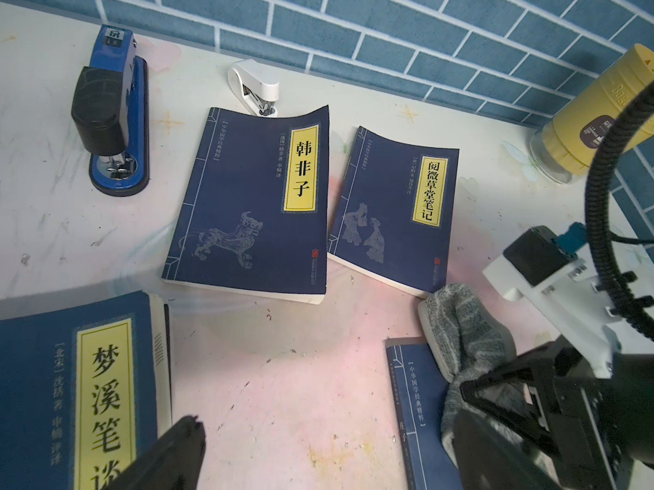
Straight-line distance, gripper fingertips to the small white stapler at x=253, y=84?
Around 30.2 centimetres.

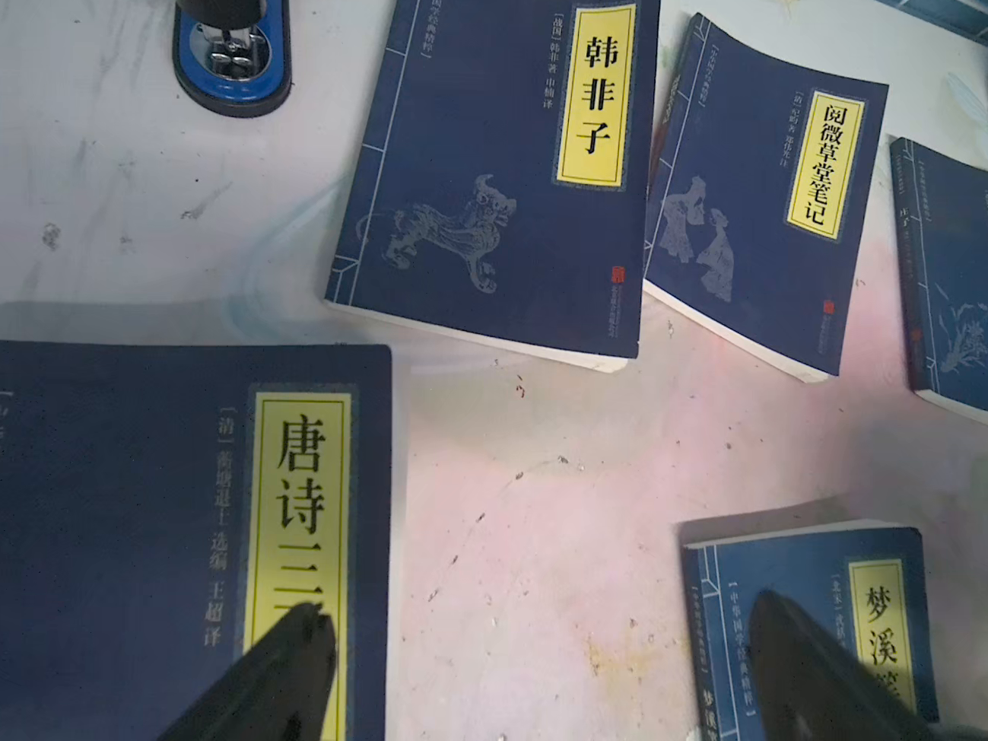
Straight-line distance, gripper fingertips to the cover at x=762, y=175?
Around 27.0 centimetres.

